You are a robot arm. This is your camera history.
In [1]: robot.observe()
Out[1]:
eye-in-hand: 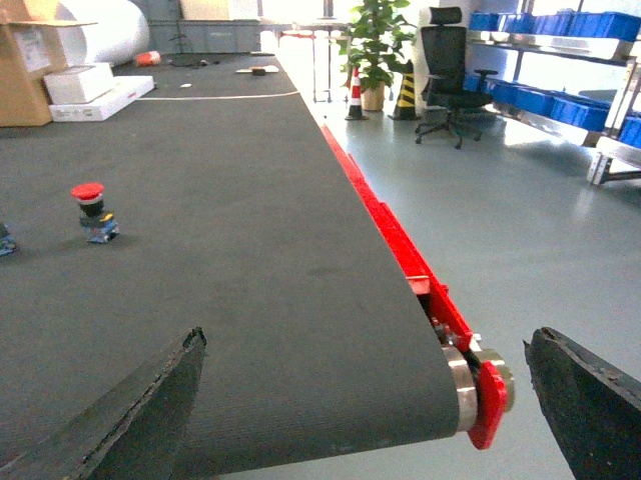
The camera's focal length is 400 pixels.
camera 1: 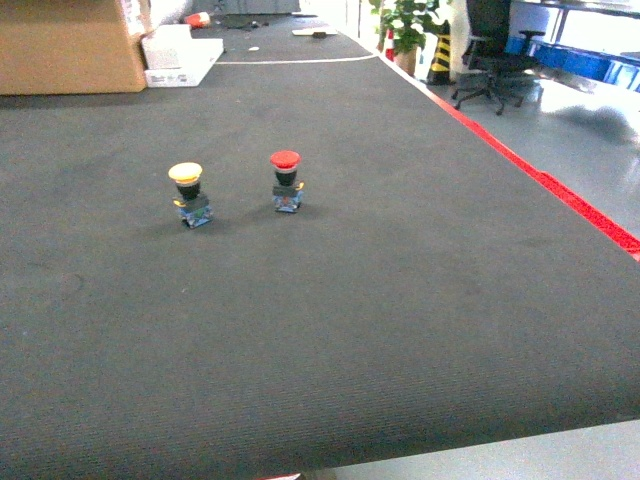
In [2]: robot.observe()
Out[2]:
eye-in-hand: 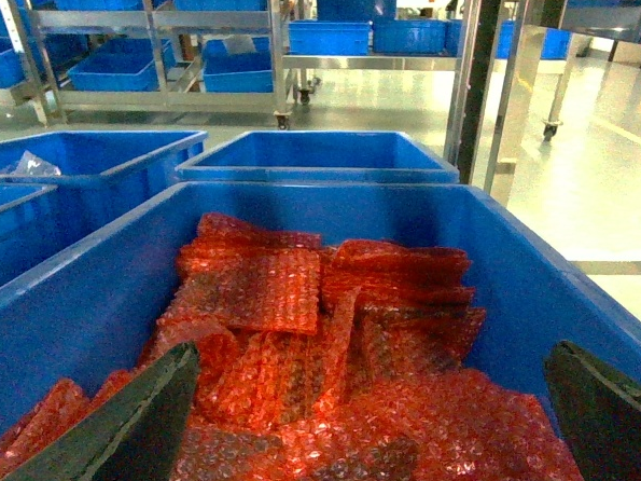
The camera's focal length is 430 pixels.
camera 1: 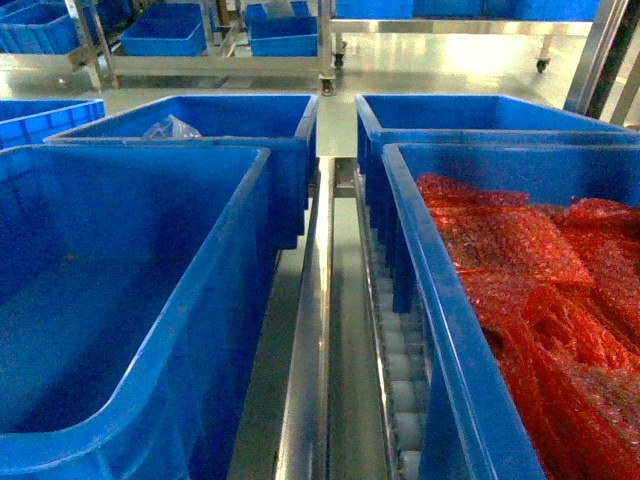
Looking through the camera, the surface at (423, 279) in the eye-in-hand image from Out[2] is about 16.5 inches away.
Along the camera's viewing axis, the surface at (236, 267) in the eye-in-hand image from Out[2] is 16.8 inches out.
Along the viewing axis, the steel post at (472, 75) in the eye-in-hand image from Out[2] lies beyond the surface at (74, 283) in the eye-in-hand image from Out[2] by 16.7 inches.
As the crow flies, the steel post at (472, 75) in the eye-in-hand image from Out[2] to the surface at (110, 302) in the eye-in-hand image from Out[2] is 25.4 inches.
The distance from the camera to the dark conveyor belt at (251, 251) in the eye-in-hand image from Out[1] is 22.0 inches.
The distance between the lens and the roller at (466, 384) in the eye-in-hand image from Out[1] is 15.1 inches.
